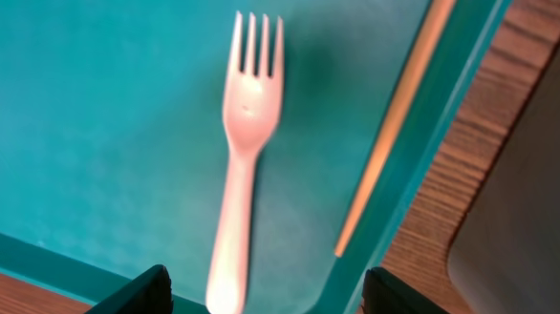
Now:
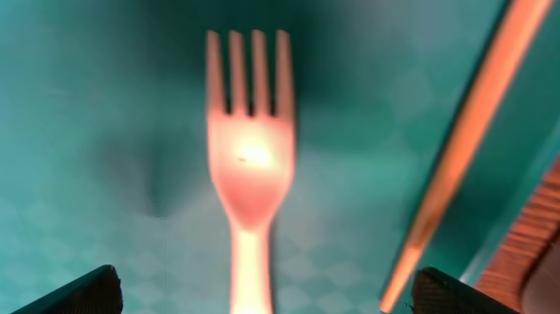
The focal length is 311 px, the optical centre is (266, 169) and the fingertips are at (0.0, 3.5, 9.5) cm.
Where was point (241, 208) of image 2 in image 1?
[239, 142]
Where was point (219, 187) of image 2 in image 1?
[226, 125]
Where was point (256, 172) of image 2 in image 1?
[253, 117]
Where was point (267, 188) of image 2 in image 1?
[258, 130]
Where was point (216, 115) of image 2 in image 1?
[233, 71]
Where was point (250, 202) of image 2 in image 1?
[246, 139]
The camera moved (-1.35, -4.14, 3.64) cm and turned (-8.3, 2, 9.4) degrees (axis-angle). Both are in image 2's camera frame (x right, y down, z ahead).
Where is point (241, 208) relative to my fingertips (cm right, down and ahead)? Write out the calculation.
Same point in image 1: (239, 142)
Lens distortion: small
With the camera's turn undone = (239, 142) rotated by (8.3, -2, -9.4) degrees = (219, 102)
Disparity in y = 102 − 208 = -106 px
Pixels from centre = 102 − 169 = -67 px
Depth = (focal length × move down − pixels from centre × move ahead) / disparity = (311 × (-4.14) − (-67) × 3.64) / (-106) = (-1287.54 − (-243.88)) / (-106) = -1043.66 / (-106) = 9.8 cm
Right of the camera = (x − centre x) × depth / focal length = (241 − 266) × 9.8 / 311 = -0.8 cm
Down from the camera = (y − centre y) × depth / focal length = (208 − 169) × 9.8 / 311 = 1.2 cm
Offset = (right, down, depth) − fingertips = (-0.8, 1.2, 9.8) − (0.0, 3.5, 9.5) = (-0.8, -2.3, 0.3) cm
Is that point where the fingertips would close? no
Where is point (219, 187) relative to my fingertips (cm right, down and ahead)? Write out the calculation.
Same point in image 1: (226, 125)
Lens distortion: small
With the camera's turn undone = (226, 125) rotated by (8.3, -2, -9.4) degrees = (203, 86)
Disparity in y = 86 − 187 = -101 px
Pixels from centre = 86 − 169 = -83 px
Depth = (focal length × move down − pixels from centre × move ahead) / disparity = (311 × (-4.14) − (-83) × 3.64) / (-101) = (-1287.54 − (-302.12)) / (-101) = -985.42 / (-101) = 9.8 cm
Right of the camera = (x − centre x) × depth / focal length = (219 − 266) × 9.8 / 311 = -1.5 cm
Down from the camera = (y − centre y) × depth / focal length = (187 − 169) × 9.8 / 311 = 0.6 cm
Offset = (right, down, depth) − fingertips = (-1.5, 0.6, 9.8) − (0.0, 3.5, 9.5) = (-1.5, -2.9, 0.3) cm
Is that point where the fingertips would close? no
